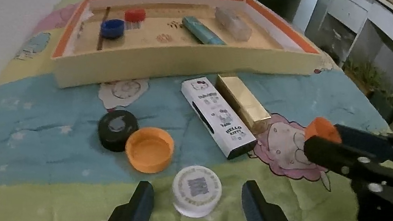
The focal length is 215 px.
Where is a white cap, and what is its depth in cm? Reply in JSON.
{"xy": [197, 195], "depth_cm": 11.7}
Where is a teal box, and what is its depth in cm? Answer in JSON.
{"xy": [204, 35], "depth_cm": 24.0}
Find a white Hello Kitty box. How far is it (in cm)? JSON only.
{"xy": [217, 117], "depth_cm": 16.0}
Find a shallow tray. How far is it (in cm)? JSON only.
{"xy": [167, 63], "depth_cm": 18.5}
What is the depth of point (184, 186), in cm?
11.9
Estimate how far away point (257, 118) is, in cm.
15.8
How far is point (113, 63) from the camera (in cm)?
16.8
